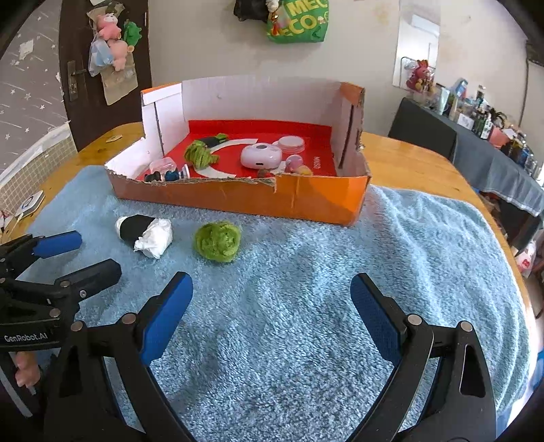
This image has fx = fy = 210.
Compare the depth of the point at <286, 70> and the point at <259, 360>. Which is farther?
The point at <286, 70>.

Compare the depth of the point at <321, 370> and the point at <273, 221>. Which is farther?
The point at <273, 221>.

Compare the depth of the point at <401, 247> and the point at <394, 316>. Which is farther?
The point at <401, 247>.

